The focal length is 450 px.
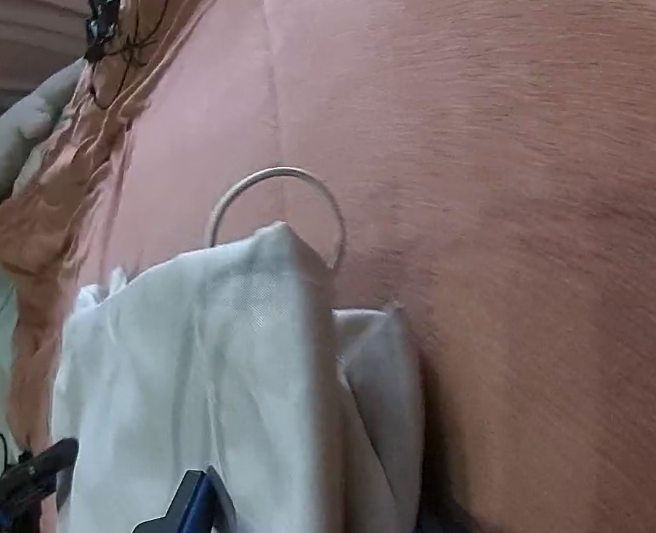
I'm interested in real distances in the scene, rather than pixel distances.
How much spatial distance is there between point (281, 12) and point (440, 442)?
0.764 feet

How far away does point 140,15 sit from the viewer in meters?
0.535

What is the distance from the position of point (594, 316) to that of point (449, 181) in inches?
2.00

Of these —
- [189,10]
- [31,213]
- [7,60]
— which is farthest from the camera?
[7,60]

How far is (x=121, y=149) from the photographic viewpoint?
528 millimetres

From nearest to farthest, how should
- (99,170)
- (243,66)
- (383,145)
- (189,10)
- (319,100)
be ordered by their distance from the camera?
1. (383,145)
2. (319,100)
3. (243,66)
4. (189,10)
5. (99,170)

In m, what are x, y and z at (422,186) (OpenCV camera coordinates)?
(0.025, -0.022, 0.117)

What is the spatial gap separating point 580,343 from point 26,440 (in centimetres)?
124.0

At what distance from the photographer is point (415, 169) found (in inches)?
4.75

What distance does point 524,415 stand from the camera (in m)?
0.080

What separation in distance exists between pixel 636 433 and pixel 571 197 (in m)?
0.047

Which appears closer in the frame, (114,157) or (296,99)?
(296,99)

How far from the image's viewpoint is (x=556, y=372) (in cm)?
7.7

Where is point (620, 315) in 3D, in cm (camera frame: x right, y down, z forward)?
(5.4, 0.6, 7.0)

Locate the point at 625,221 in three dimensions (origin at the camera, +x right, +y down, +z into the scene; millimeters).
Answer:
(57, -12, 72)

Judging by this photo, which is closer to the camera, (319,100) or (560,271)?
(560,271)

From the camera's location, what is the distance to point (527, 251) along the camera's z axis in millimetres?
89

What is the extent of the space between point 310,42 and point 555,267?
154 mm

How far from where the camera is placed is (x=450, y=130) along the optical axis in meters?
0.113

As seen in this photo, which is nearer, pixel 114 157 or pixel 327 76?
pixel 327 76

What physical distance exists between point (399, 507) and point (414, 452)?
1.2cm

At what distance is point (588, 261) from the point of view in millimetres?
77

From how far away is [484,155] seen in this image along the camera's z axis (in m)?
0.103
